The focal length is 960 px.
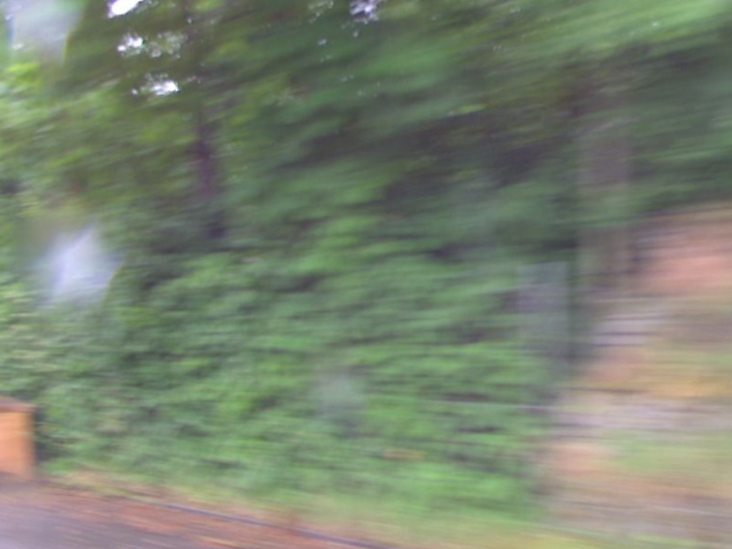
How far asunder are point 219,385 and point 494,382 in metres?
2.74

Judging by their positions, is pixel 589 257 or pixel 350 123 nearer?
pixel 589 257

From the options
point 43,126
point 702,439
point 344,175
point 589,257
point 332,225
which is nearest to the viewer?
point 702,439

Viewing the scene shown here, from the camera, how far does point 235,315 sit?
25.4 feet

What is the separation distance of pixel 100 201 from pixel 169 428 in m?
2.47

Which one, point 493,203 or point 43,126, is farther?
point 43,126

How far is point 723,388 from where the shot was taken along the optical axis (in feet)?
16.3

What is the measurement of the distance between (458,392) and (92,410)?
14.7 ft

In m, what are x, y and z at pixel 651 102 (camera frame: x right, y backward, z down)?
(1.70, -5.70, -0.99)

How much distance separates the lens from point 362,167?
673 centimetres

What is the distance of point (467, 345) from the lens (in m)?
6.11

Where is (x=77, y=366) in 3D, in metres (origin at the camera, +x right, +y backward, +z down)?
(-2.67, -9.16, 0.85)

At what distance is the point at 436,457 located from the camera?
6.32 meters

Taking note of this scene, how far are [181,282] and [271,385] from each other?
4.66ft

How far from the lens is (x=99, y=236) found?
32.8ft

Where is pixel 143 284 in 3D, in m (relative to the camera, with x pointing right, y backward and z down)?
(-2.01, -8.94, 0.10)

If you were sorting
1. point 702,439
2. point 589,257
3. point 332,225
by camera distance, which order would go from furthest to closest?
point 332,225 > point 589,257 > point 702,439

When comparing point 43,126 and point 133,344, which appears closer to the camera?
point 133,344

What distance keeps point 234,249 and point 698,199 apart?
444 centimetres

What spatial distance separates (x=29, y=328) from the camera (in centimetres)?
1010

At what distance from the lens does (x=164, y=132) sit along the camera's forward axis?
8.93 m

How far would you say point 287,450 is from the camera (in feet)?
25.0

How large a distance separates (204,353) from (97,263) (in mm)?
1873
